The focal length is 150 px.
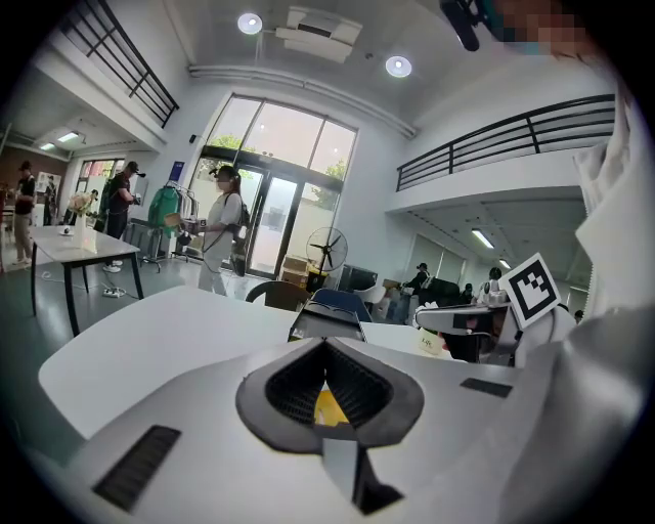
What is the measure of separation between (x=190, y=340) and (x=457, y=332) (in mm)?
513

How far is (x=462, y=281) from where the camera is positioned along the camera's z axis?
4.743m

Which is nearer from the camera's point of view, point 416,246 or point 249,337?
point 249,337

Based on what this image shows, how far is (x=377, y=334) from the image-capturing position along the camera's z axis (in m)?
0.606

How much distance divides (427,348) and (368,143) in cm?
458.2

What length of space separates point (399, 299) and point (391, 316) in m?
0.509

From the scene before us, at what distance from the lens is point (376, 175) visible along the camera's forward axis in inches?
139.01

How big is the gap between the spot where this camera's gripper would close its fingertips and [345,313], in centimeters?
46.8

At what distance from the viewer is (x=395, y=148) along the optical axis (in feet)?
11.615

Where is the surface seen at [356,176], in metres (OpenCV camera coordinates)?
(0.779, -2.100, 3.440)

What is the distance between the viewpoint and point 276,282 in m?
1.224

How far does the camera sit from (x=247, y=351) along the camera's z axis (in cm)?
32.7

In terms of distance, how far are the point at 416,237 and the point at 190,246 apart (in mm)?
5915

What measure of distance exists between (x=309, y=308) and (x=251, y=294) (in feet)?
2.293

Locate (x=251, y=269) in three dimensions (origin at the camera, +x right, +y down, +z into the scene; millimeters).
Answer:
(-1684, 162, 3355)

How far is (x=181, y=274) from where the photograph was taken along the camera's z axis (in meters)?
2.206

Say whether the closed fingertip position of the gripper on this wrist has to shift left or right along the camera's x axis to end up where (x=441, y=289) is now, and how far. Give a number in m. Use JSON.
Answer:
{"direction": "right", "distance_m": 1.252}

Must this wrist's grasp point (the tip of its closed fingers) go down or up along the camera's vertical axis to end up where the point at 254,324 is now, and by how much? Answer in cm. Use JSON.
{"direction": "down", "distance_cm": 14.5}

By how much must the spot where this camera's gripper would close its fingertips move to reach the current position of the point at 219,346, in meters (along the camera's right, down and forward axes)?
(-0.263, 0.150, 0.196)

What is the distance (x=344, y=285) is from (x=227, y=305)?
2.705 m

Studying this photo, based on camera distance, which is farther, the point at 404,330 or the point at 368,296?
the point at 368,296

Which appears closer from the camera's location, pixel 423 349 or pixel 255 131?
pixel 423 349

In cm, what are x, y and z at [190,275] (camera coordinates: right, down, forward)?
(-246.5, 24.4, 232.7)

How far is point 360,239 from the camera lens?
3649 mm

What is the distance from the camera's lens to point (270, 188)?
3224mm

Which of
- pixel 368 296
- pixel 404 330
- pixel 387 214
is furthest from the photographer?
pixel 387 214

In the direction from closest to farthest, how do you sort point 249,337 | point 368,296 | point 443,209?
1. point 249,337
2. point 368,296
3. point 443,209
